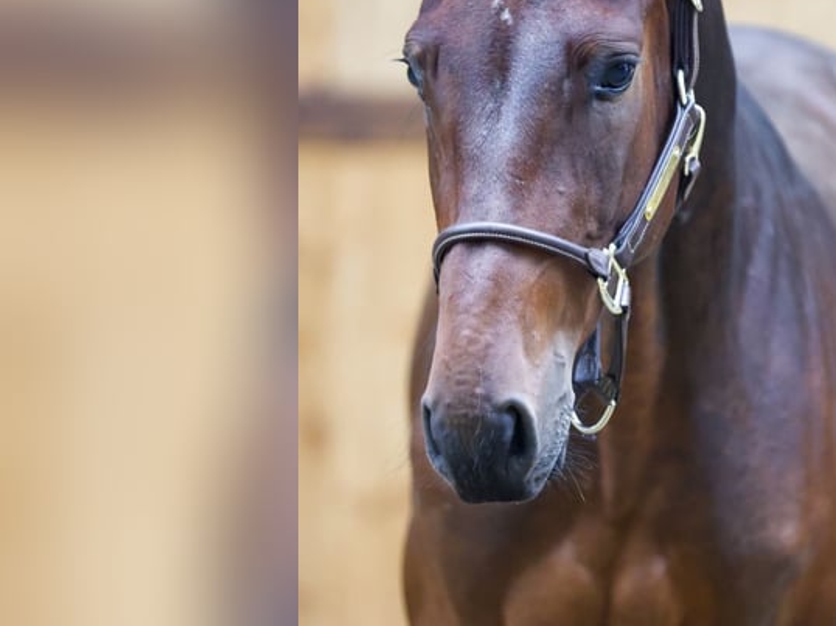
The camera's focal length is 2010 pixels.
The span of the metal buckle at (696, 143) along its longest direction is 0.07 m.
